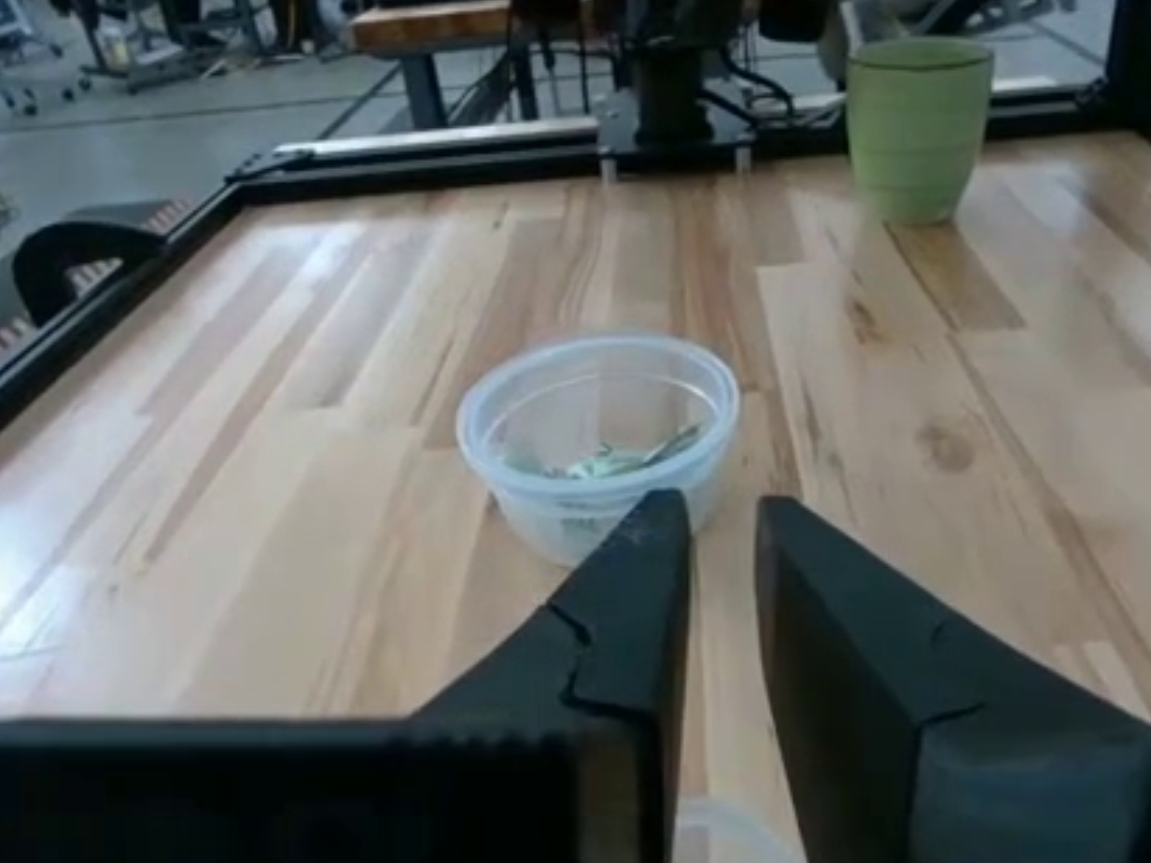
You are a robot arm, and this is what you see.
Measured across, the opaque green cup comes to 3.2 in.
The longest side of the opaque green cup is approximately 4.5 in.
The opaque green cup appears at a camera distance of 21.3 in.
